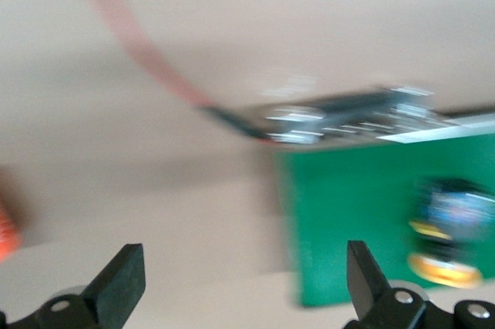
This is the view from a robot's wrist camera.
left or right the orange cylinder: Left
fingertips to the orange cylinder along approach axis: 13 cm
